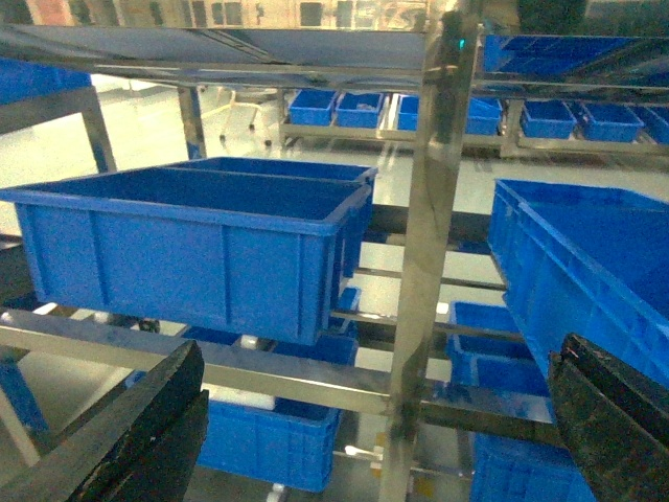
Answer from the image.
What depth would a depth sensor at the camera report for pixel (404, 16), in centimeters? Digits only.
29.1
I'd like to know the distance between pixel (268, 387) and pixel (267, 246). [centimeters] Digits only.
17.7
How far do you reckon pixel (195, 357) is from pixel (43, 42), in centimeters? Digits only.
62.1
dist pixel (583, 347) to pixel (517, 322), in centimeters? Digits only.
55.9
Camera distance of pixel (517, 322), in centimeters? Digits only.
60.8
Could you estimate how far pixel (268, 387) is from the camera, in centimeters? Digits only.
53.0
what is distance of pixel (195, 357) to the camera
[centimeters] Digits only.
9.6
